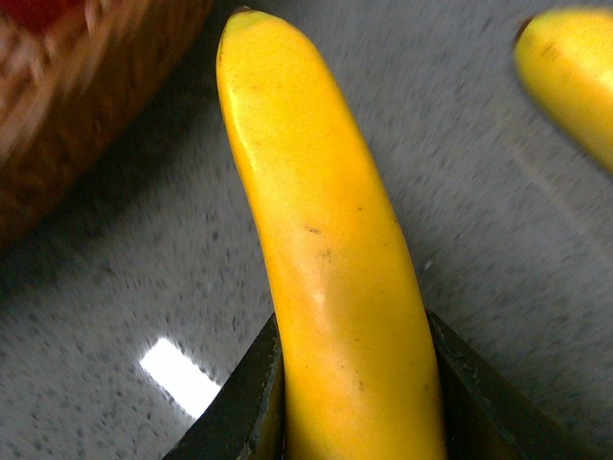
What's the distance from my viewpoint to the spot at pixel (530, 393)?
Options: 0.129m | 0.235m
0.129m

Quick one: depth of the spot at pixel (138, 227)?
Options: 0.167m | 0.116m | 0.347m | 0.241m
0.167m

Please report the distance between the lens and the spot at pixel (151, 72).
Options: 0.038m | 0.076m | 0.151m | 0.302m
0.151m

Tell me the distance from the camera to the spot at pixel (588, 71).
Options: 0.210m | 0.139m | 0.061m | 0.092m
0.139m

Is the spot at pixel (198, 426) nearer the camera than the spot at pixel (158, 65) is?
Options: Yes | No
Yes

